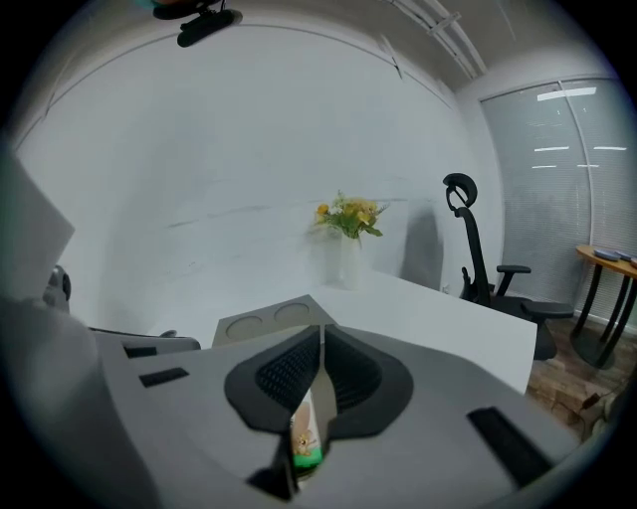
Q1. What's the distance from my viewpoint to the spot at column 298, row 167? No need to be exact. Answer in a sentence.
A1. From where the picture was taken, the spot at column 298, row 167 is about 18 inches away.

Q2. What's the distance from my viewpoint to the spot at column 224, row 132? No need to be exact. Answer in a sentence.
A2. From where the picture was taken, the spot at column 224, row 132 is about 14 inches away.

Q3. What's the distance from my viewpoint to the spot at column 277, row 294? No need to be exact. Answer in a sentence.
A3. From where the picture was taken, the spot at column 277, row 294 is about 19 inches away.

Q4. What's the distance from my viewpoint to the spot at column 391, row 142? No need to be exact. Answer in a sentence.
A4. From where the picture was taken, the spot at column 391, row 142 is about 24 inches away.

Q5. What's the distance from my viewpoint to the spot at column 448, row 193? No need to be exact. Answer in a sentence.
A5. From where the picture was taken, the spot at column 448, row 193 is about 23 inches away.

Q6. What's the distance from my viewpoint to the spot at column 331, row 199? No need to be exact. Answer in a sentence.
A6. From where the picture was taken, the spot at column 331, row 199 is about 20 inches away.

